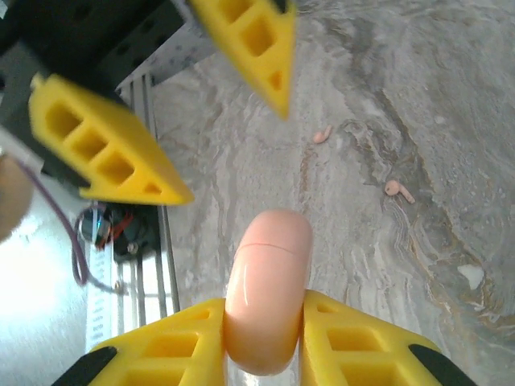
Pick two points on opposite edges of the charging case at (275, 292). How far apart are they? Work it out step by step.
Real size ~ 1.9 cm
Endpoints: (228, 285), (303, 297)
Size in the image = sqrt((303 - 228)**2 + (297 - 285)**2) = 76 px
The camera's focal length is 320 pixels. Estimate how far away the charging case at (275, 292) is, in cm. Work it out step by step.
Distance = focal length * real size / size in the image = 320 * 1.9 / 76 = 8.0 cm
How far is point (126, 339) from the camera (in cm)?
6.7
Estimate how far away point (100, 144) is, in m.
0.11
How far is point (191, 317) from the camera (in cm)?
7.8
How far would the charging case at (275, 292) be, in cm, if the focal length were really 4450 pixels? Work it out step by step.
Distance = focal length * real size / size in the image = 4450 * 1.9 / 76 = 111.2 cm
